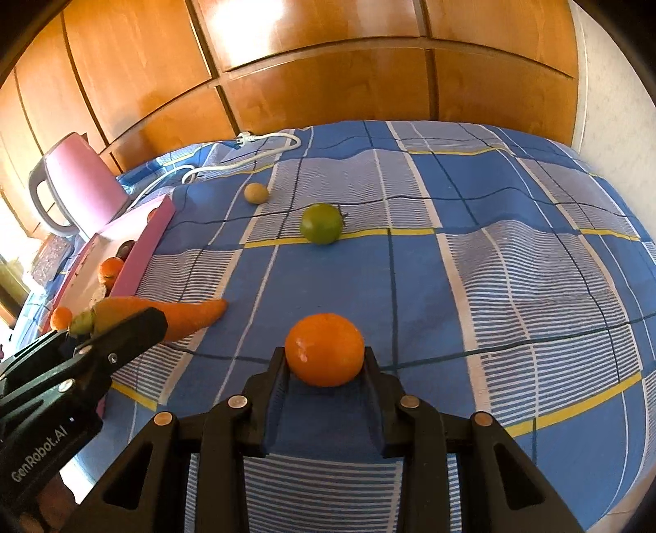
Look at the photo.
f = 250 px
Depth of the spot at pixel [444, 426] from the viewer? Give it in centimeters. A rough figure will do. The camera is 7 centimeters from the spot at pixel [444, 426].
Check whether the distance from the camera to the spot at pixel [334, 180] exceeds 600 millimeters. no
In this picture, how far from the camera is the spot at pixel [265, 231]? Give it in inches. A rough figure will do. The camera is 9 inches from the spot at pixel [265, 231].
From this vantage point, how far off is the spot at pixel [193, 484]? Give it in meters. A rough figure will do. Roughly 0.09 meters from the viewpoint.
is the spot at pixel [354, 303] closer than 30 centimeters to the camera yes
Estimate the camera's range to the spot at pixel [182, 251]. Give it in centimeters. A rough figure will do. I'd estimate 24 centimeters.
